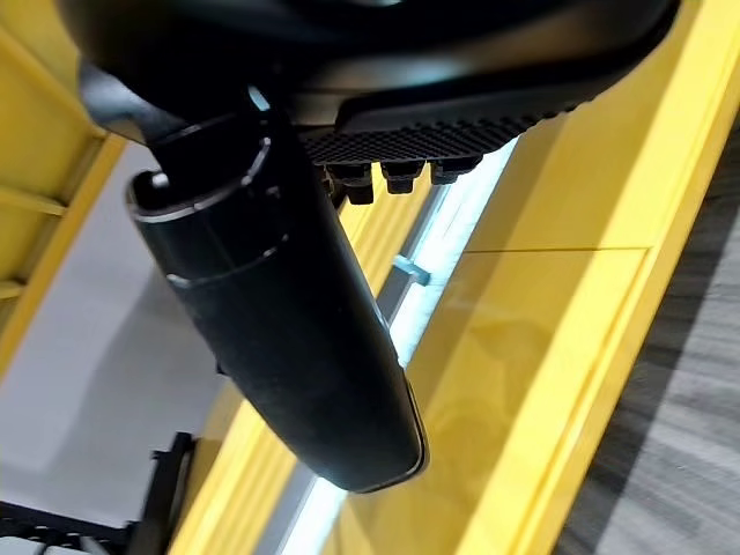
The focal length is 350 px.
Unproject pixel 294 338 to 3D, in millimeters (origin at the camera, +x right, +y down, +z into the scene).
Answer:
(-13, 9, 61)

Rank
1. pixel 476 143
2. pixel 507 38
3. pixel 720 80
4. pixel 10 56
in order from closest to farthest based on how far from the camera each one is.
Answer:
pixel 507 38
pixel 476 143
pixel 10 56
pixel 720 80

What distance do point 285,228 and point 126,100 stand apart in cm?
2.5

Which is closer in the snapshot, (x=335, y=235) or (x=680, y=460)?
(x=335, y=235)

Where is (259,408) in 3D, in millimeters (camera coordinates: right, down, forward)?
(-22, 25, 71)

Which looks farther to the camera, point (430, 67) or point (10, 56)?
point (10, 56)

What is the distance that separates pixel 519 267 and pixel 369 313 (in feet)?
1.978

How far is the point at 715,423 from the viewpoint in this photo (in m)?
0.506

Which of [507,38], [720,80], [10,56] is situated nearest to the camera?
[507,38]

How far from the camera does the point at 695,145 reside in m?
0.427

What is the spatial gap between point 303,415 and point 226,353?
21mm

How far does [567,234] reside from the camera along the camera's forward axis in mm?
548

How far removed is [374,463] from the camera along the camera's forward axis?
0.082 m

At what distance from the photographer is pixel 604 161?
55.4 centimetres

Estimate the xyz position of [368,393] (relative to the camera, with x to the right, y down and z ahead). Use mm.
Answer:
(0, 22, 72)

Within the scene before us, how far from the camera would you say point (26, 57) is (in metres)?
0.340

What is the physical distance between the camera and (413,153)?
0.072 metres

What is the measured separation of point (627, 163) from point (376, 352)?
24.05 inches

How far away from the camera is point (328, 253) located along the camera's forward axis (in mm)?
60

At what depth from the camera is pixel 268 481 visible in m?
0.302

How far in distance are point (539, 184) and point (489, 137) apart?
0.714m

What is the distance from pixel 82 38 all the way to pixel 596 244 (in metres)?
0.567

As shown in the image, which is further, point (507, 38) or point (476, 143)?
point (476, 143)
